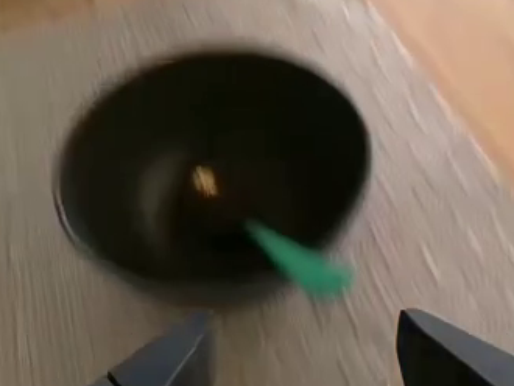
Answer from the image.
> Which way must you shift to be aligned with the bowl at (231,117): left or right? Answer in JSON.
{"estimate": "left"}
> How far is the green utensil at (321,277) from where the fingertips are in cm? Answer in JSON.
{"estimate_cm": 9.8}
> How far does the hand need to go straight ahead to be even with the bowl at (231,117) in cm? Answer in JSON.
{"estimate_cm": 19.9}
